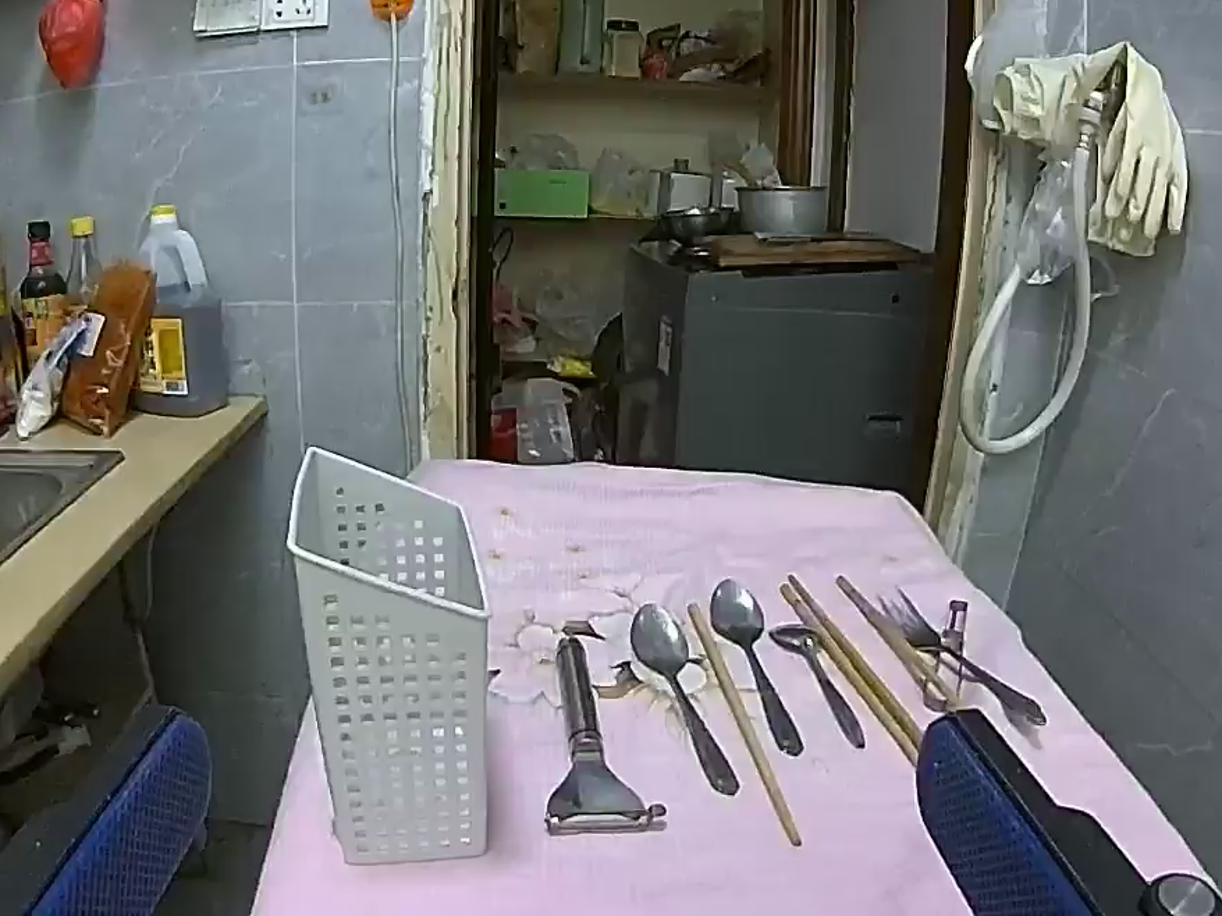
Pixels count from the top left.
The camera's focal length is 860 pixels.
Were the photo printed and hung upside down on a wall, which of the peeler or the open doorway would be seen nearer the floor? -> the open doorway
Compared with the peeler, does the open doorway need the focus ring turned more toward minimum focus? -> no
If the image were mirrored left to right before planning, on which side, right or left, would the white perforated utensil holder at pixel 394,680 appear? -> right
